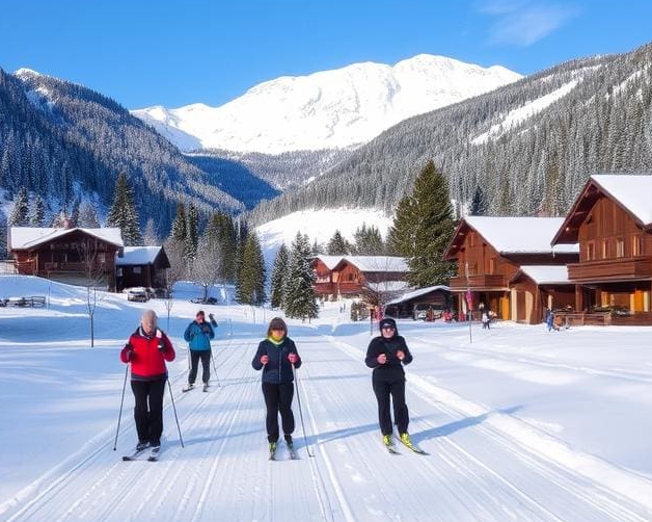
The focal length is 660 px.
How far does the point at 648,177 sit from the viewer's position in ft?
135

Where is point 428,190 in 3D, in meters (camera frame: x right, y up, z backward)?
(8.48, 5.86, -56.49)

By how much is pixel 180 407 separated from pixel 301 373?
5.98 meters

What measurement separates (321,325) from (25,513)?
162 feet

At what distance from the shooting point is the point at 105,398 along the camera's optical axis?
12.3 meters

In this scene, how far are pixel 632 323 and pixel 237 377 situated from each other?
26469 mm

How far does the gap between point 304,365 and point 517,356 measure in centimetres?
717

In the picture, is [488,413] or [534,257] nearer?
[488,413]

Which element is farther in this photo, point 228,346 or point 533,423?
point 228,346

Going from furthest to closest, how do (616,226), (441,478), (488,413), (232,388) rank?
(616,226)
(232,388)
(488,413)
(441,478)

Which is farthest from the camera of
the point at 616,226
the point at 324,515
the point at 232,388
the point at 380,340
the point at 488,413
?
the point at 616,226

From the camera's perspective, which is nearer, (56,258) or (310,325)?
(310,325)

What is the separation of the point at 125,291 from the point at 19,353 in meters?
53.0

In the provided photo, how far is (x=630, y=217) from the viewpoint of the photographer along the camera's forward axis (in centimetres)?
3647

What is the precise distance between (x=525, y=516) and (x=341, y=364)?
14.4 metres

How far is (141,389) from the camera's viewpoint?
7952 millimetres

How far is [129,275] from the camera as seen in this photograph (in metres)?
76.6

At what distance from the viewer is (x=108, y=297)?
5642cm

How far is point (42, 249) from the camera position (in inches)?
2647

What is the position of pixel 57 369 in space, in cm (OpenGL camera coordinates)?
(-667, -270, -1571)

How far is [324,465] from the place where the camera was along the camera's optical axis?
24.3 ft

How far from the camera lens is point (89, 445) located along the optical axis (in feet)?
27.0

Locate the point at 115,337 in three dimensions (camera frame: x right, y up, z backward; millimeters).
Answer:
(-10163, -3701, -30860)
